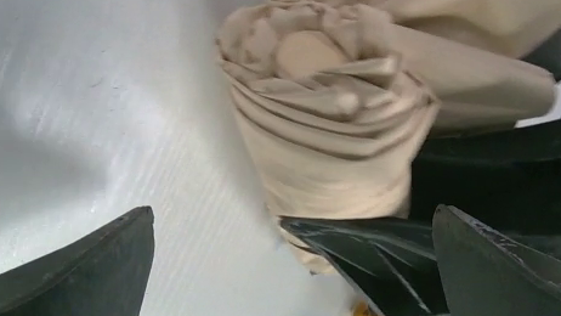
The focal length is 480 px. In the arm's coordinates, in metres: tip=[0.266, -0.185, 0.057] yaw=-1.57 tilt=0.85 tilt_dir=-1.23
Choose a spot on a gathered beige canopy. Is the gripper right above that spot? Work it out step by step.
Gathered beige canopy: at (396, 48)
Going straight down, the gripper lands at: (187, 149)
Gap right in the image ≈ 0.057 m
Gap up in the image ≈ 0.037 m
Image right, in the arm's axes = (cos(yaw), sin(yaw)) = (cos(-1.57), sin(-1.57)) = (0.001, -1.000)
Image up, in the arm's axes = (-sin(yaw), cos(yaw)) = (1.000, 0.001)
Move = gap right × image right + gap up × image up = 0.057 × (0.001, -1.000) + 0.037 × (1.000, 0.001) = (0.037, -0.057) m
Goal = tip + move = (0.266, -0.185) + (0.037, -0.057) = (0.303, -0.242) m
Distance to move = √(0.037² + (-0.057)²) = 0.068 m
Lined up (within 0.02 m)? 0.068 ≥ 0.02, so no
